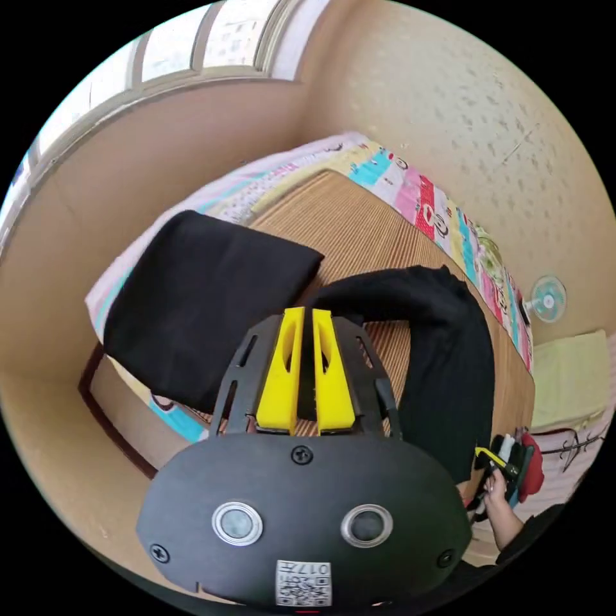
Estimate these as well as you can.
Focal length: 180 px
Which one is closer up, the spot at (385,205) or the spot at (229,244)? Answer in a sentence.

Between the spot at (385,205) and the spot at (229,244), the one that comes first in depth is the spot at (229,244).

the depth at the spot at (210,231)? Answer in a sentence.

From the look of it, the spot at (210,231) is 26.5 cm from the camera.

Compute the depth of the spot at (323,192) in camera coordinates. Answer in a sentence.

The depth of the spot at (323,192) is 45.7 cm.

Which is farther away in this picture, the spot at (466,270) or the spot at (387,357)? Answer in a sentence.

Measured from the camera, the farther of the spot at (466,270) and the spot at (387,357) is the spot at (466,270).

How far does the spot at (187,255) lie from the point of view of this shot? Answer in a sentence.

From where the picture was taken, the spot at (187,255) is about 23.5 cm away.

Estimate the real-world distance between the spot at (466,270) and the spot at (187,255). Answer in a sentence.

A straight line from the spot at (466,270) to the spot at (187,255) would be 94.2 cm long.

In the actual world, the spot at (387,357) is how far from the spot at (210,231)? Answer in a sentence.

The 3D distance between the spot at (387,357) and the spot at (210,231) comes to 41.1 cm.

